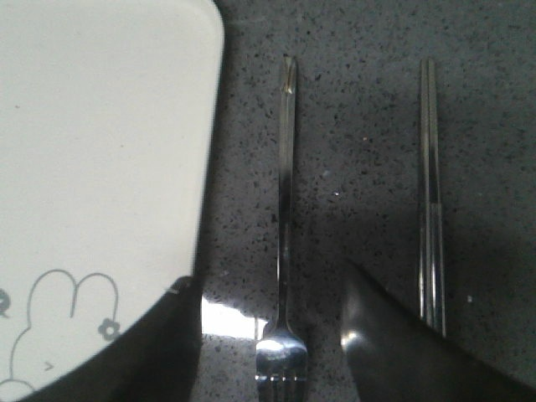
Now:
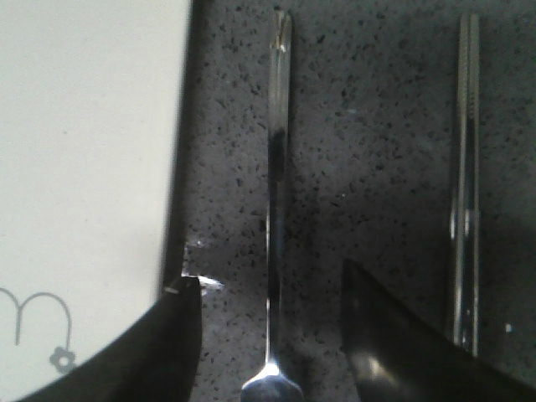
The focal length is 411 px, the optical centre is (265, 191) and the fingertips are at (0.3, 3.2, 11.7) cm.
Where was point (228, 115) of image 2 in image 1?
[247, 133]
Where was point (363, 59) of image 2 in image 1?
[349, 92]
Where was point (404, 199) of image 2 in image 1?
[383, 197]
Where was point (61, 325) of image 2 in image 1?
[110, 300]
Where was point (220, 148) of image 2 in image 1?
[241, 158]
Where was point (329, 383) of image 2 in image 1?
[328, 347]
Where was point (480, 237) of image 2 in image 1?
[443, 226]
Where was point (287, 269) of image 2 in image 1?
[293, 253]
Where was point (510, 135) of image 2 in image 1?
[462, 147]
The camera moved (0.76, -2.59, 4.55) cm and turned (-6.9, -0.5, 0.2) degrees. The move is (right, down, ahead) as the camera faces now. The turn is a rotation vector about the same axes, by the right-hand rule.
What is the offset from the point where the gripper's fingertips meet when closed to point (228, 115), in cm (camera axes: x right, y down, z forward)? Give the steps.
In image 1: (247, 133)
Lens distortion: small
With the camera's turn undone = (247, 133) rotated by (6.9, 0.5, -0.2) degrees = (250, 81)
Parallax in y = 81 - 115 = -34 px
Pixels from centre = 81 - 191 = -110 px
Depth = (focal length * move down - pixels from centre * move ahead) / parallax = (411 * (-2.59) - (-110) * 4.55) / (-34) = (-1064.49 - (-500.5)) / (-34) = -563.99 / (-34) = 16.6 cm
Right of the camera = (x - centre x) * depth / focal length = (228 - 265) * 16.6 / 411 = -1.5 cm
Down from the camera = (y - centre y) * depth / focal length = (115 - 191) * 16.6 / 411 = -3.1 cm
From the fingertips = (right, down, depth) - fingertips = (-1.5, -3.1, 16.6) - (0.3, 3.2, 11.7) = (-1.8, -6.3, 4.9) cm
Is that point where the fingertips would close? no
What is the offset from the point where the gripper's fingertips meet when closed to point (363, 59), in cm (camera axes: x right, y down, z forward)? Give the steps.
In image 1: (349, 92)
Lens distortion: small
With the camera's turn undone = (349, 92) rotated by (6.9, 0.5, -0.2) degrees = (356, 37)
Parallax in y = 37 - 59 = -22 px
Pixels from centre = 37 - 191 = -154 px
Depth = (focal length * move down - pixels from centre * move ahead) / parallax = (411 * (-2.59) - (-154) * 4.55) / (-22) = (-1064.49 - (-700.7)) / (-22) = -363.79 / (-22) = 16.5 cm
Right of the camera = (x - centre x) * depth / focal length = (363 - 265) * 16.5 / 411 = 3.9 cm
Down from the camera = (y - centre y) * depth / focal length = (59 - 191) * 16.5 / 411 = -5.3 cm
From the fingertips = (right, down, depth) - fingertips = (3.9, -5.3, 16.5) - (0.3, 3.2, 11.7) = (3.6, -8.5, 4.8) cm
Is that point where the fingertips would close? no
